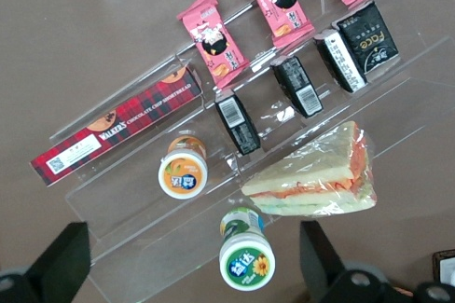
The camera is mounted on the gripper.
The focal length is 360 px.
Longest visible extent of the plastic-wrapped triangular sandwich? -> 12.3 centimeters
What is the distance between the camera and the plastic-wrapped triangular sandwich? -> 33.3 centimeters
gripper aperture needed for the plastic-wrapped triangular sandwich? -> 7.6 centimeters
